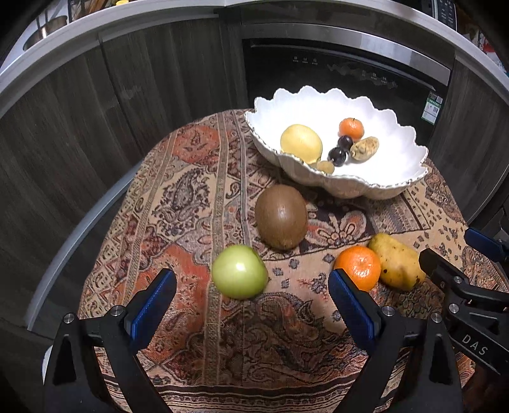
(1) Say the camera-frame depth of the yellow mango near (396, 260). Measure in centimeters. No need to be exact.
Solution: 15 centimeters
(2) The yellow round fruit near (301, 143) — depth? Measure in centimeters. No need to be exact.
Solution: 24 centimeters
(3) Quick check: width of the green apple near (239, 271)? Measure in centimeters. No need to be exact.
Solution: 4 centimeters
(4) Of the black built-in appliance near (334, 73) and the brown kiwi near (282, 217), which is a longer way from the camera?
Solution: the black built-in appliance
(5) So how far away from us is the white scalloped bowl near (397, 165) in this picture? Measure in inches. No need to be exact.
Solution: 9 inches
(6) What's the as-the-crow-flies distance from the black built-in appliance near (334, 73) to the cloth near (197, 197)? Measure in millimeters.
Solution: 473 millimeters
